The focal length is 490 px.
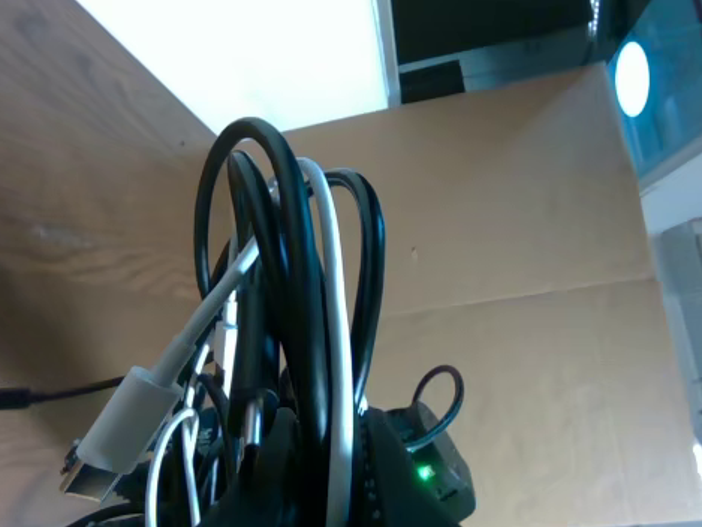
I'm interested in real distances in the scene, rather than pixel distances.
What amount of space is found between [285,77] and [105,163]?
0.360 meters

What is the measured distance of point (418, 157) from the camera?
0.973 metres

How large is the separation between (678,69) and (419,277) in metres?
2.933

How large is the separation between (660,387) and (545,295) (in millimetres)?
239

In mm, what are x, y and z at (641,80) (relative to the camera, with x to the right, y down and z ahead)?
(1801, -1140, 3073)

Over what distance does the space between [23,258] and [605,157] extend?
3.041ft

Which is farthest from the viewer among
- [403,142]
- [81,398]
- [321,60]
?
[403,142]

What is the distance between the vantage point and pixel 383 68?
0.850 metres

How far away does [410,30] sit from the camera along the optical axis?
1.330 metres

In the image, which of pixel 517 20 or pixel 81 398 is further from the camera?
pixel 517 20

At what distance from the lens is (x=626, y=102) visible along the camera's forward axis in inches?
120.98

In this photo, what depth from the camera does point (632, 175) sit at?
2.952ft

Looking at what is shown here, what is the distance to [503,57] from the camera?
2.945 meters

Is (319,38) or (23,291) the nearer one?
(23,291)

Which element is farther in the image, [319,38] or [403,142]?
[403,142]

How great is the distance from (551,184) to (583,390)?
1.228 ft

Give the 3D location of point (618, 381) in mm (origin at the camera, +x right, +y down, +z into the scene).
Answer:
(465, 204, 859)

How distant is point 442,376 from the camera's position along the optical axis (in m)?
0.905

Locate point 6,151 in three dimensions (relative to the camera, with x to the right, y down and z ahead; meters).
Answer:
(-0.323, -0.105, 0.439)

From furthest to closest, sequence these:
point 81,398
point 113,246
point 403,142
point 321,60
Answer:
point 403,142, point 321,60, point 113,246, point 81,398

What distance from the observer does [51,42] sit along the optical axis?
523mm

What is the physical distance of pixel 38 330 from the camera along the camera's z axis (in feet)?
1.462

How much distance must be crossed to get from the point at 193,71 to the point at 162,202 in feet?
0.722
